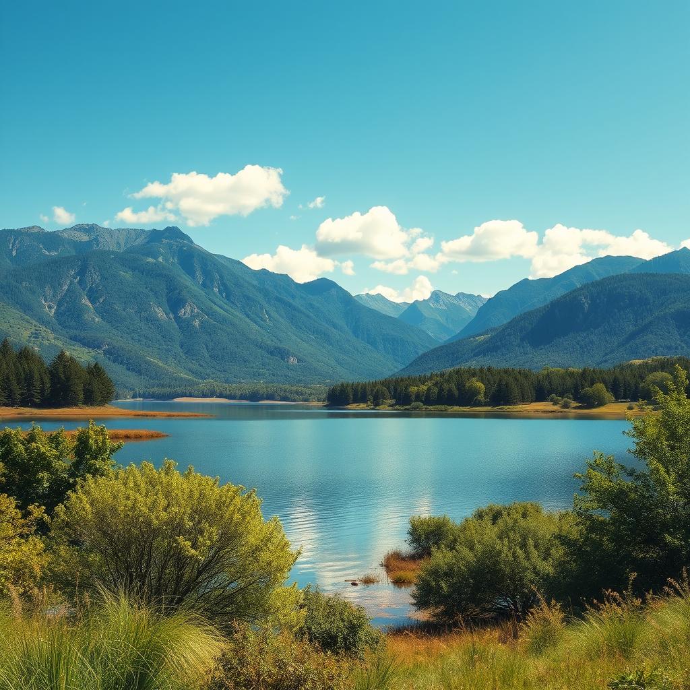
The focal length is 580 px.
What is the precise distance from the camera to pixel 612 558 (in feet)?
68.7

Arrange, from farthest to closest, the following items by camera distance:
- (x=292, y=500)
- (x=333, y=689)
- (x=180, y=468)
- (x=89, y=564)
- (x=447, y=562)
(x=180, y=468) > (x=292, y=500) > (x=447, y=562) > (x=89, y=564) > (x=333, y=689)

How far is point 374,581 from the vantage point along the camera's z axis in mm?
35375

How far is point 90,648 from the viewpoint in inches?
325

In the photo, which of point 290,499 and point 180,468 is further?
point 180,468

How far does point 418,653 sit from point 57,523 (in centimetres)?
1317

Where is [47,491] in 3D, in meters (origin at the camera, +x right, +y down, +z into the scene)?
(-14.90, 7.34, 29.23)

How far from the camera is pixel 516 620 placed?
2561cm

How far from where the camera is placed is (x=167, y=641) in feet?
29.4

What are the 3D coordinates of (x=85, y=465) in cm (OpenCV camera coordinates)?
(-1335, 622, 3000)

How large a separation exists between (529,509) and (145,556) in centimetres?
2648

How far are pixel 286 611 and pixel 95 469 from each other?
15.3 m

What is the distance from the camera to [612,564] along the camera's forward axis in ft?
68.6

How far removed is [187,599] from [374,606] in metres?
16.6

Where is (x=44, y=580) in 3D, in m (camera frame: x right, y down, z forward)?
(-10.33, 8.09, 20.05)

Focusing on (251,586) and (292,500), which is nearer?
(251,586)

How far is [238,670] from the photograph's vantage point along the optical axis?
329 inches

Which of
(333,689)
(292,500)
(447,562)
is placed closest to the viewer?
(333,689)

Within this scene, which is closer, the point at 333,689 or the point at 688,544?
the point at 333,689

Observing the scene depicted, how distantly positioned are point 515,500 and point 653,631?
4587cm

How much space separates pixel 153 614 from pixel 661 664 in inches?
404

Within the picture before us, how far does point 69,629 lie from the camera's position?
29.8ft

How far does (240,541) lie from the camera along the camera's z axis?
19.4m
